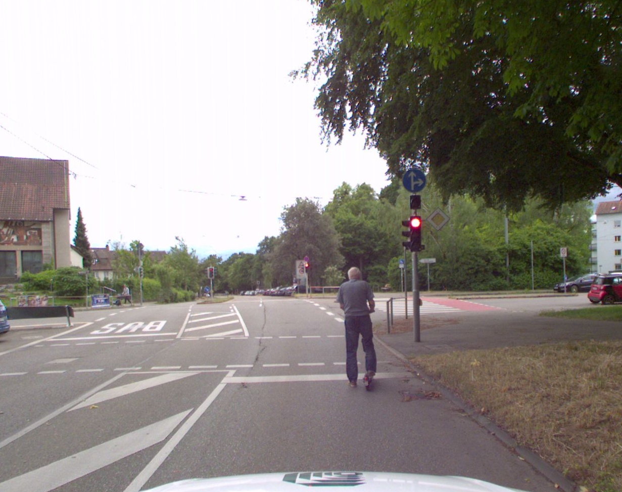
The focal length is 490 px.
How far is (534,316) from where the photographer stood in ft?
56.3

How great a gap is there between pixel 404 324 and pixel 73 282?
91.3 ft

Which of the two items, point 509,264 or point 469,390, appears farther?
point 509,264

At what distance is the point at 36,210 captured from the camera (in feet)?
144

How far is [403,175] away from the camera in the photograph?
12275mm

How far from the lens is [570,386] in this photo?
213 inches

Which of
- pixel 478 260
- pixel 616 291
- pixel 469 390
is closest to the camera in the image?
pixel 469 390

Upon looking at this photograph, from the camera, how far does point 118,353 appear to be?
11358 millimetres

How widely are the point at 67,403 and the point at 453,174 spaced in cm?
1171

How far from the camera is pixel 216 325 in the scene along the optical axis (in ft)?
58.8

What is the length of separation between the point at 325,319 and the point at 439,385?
12.9 meters

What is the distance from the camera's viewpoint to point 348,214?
211 feet

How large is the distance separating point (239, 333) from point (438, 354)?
303 inches

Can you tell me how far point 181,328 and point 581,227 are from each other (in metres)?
42.2

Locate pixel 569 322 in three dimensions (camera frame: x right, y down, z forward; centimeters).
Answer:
(760, 225, 1419)

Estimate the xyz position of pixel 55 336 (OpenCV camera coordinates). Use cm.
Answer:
(-852, 300, 1629)

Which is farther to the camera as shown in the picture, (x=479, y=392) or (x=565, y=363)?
(x=565, y=363)

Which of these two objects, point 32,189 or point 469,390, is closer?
point 469,390

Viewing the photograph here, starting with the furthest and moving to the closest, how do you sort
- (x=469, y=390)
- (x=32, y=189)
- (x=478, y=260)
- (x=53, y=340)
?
(x=32, y=189) > (x=478, y=260) > (x=53, y=340) > (x=469, y=390)

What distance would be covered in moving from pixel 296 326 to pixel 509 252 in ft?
103

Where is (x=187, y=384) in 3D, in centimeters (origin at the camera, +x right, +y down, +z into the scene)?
(-194, 216, 757)

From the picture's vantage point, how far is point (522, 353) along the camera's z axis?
25.6 ft

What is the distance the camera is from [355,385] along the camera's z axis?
7.22 meters
